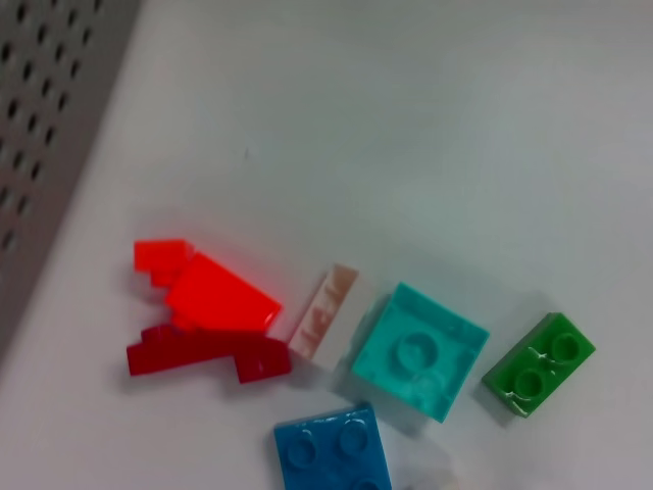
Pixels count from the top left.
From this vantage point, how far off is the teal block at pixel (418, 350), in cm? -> 19.3 centimetres
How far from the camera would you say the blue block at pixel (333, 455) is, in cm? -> 18.7 centimetres
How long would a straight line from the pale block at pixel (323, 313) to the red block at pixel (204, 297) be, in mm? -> 37 millimetres
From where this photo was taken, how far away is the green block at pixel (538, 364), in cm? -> 19.3 centimetres
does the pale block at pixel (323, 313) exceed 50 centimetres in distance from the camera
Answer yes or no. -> no
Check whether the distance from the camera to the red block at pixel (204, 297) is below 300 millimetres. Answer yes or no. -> yes
